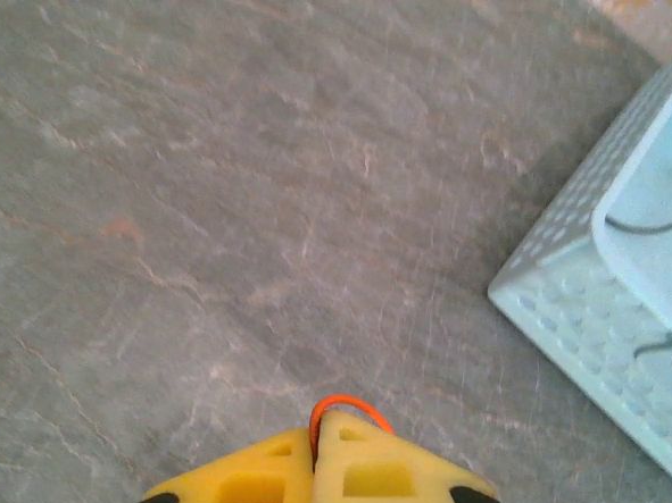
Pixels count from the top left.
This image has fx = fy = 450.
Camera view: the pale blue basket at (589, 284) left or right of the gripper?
right
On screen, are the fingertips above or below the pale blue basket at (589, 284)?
below
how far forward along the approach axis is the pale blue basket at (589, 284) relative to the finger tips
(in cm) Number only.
10.0
